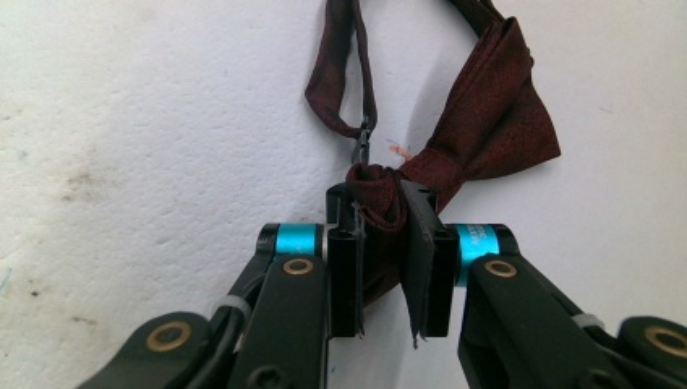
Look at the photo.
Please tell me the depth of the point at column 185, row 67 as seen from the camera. Depth: 0.129 m.
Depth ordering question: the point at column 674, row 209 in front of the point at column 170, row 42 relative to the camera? No
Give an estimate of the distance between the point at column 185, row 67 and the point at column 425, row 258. ~0.110 m
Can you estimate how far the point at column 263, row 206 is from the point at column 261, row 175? Roughly 0.011 m in a straight line.
